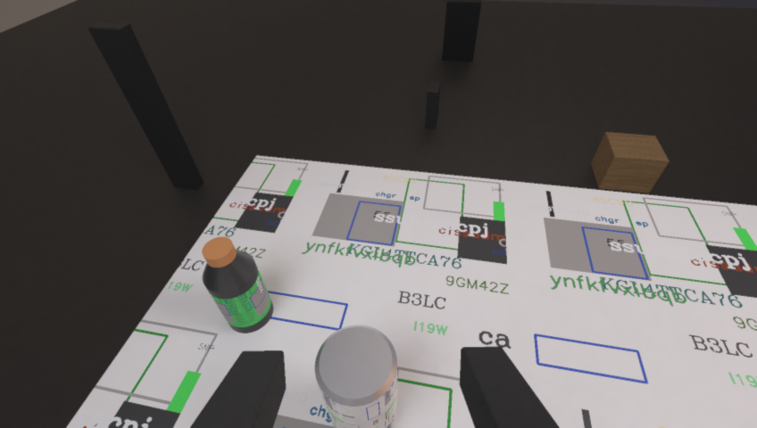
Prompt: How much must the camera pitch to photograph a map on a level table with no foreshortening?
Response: 45°

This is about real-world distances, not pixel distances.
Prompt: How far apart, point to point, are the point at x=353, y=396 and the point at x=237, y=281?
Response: 181 mm

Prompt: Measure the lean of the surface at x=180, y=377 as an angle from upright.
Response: 90°

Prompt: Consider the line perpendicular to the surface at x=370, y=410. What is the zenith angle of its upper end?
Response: 90°

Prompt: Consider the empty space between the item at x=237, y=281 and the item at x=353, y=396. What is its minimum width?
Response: 124 mm

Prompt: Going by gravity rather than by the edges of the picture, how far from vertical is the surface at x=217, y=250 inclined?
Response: 90°

